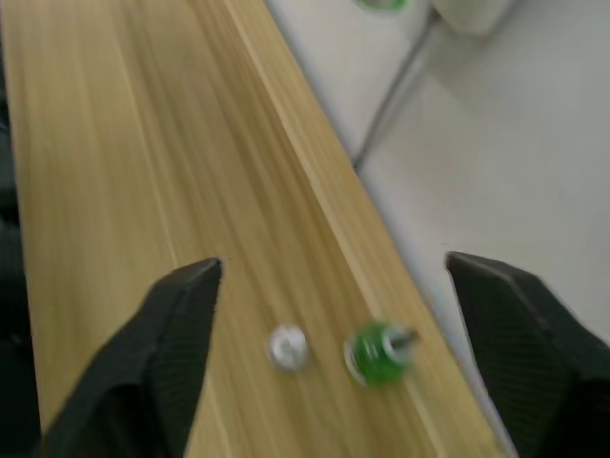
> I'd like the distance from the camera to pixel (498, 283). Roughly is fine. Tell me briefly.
From the viewpoint of this photo, pixel (498, 283) is 3 in away.
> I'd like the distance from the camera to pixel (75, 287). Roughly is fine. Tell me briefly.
From the viewpoint of this photo, pixel (75, 287) is 10 in away.
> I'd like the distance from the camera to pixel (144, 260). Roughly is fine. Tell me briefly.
From the viewpoint of this photo, pixel (144, 260) is 11 in away.
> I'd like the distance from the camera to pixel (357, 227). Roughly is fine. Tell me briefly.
From the viewpoint of this photo, pixel (357, 227) is 13 in away.
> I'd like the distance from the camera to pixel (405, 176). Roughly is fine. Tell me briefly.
From the viewpoint of this photo, pixel (405, 176) is 14 in away.
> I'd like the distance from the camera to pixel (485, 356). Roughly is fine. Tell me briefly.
From the viewpoint of this photo, pixel (485, 356) is 3 in away.
